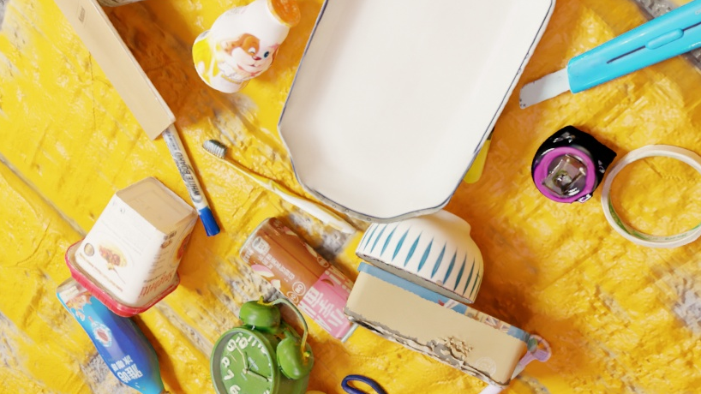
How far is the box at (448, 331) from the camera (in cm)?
74.3
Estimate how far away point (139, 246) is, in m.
0.843
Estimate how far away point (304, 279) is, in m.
0.799
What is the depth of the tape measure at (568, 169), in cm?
63.4
